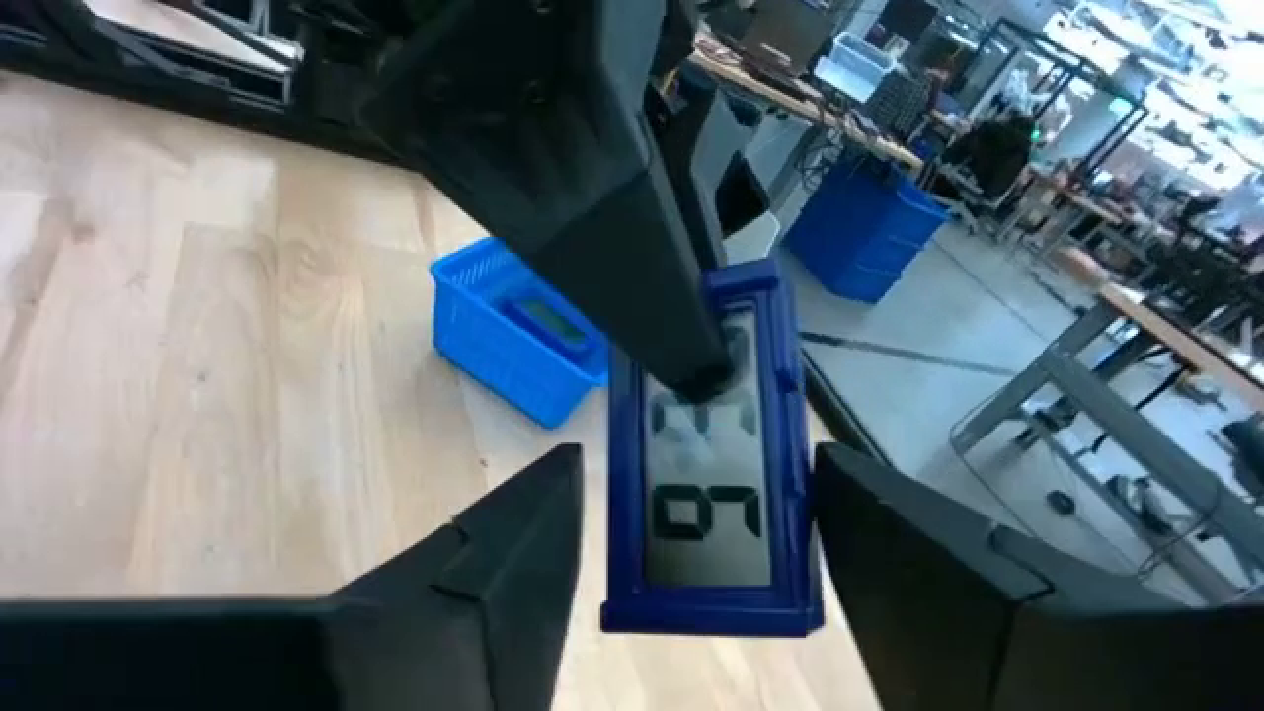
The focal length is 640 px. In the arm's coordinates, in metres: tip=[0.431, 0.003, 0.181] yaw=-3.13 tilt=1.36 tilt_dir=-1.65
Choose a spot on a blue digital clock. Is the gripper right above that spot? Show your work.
Blue digital clock: at (713, 573)
Where the gripper would land: (697, 466)
Error right in the picture ~ 0.005 m
Error up in the picture ~ -0.016 m
Picture right, in the arm's axes = (cos(yaw), sin(yaw)) = (cos(-3.13), sin(-3.13)) = (-1.000, -0.012)
Picture up, in the arm's axes = (-sin(yaw), cos(yaw)) = (0.012, -1.000)
Move = error right * picture right + error up * picture up = 0.005 * (-1.000, -0.012) + (-0.016) * (0.012, -1.000) = (-0.005, 0.016) m
Target = tip + move = (0.431, 0.003) + (-0.005, 0.016) = (0.426, 0.019) m
Distance to move = sqrt((-0.005)**2 + 0.016**2) = 0.017 m
Lined up (within 0.02 m)? 0.017 < 0.02, so yes
